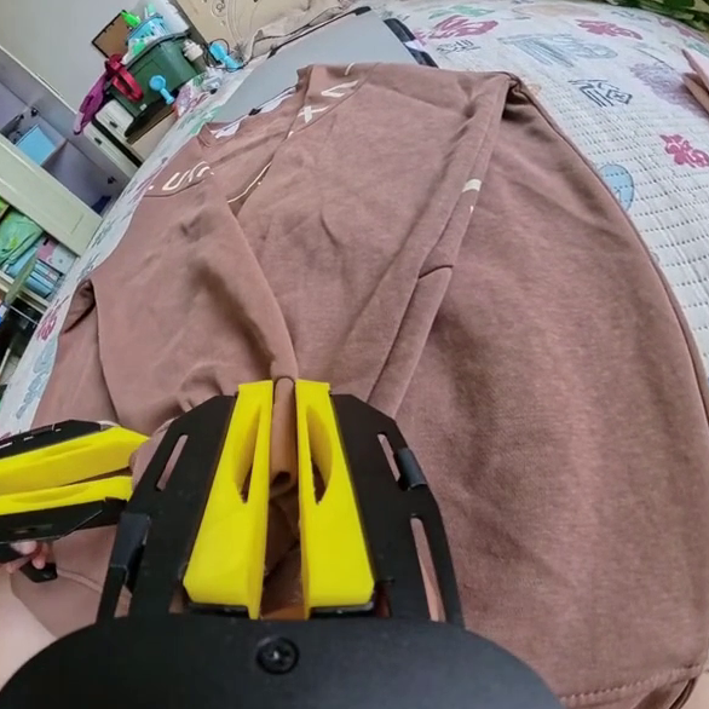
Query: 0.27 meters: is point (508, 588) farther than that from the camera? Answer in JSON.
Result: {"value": false}
